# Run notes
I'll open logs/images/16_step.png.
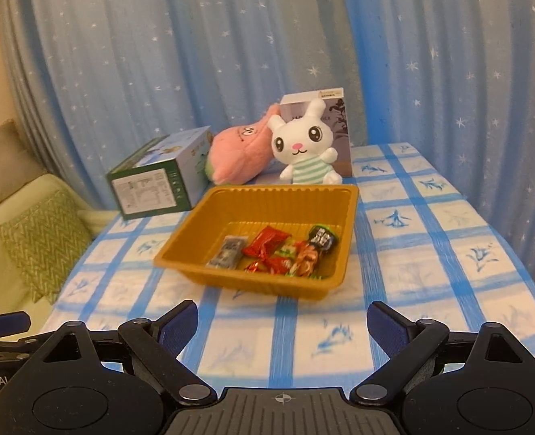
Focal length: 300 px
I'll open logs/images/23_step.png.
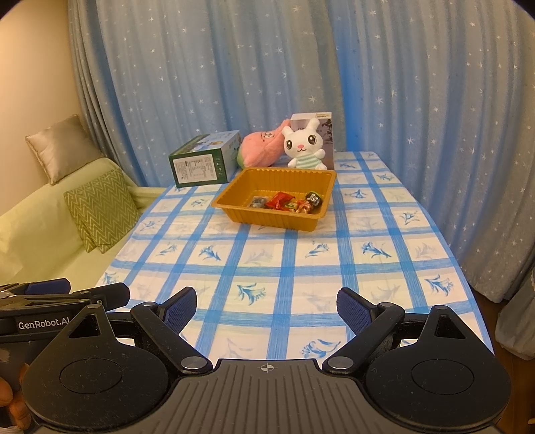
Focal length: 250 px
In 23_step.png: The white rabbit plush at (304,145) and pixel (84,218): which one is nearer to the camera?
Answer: The white rabbit plush at (304,145)
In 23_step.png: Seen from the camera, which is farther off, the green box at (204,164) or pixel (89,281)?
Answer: Pixel (89,281)
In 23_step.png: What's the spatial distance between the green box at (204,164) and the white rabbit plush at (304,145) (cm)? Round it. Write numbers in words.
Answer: Thirty-four centimetres
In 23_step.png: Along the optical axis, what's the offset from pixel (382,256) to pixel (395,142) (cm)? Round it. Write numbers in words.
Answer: Thirty-nine centimetres
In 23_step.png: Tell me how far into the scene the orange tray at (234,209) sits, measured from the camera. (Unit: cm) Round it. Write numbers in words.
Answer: Fifty-seven centimetres
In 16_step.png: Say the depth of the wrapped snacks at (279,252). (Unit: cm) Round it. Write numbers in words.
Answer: Forty-six centimetres
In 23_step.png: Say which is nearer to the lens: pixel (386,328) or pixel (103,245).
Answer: Pixel (386,328)
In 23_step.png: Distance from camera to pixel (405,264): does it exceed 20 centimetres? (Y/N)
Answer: Y
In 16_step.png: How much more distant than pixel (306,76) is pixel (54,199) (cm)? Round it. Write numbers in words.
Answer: Forty-one centimetres
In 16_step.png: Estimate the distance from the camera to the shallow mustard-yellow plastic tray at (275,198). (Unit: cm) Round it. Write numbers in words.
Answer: Fifty-two centimetres
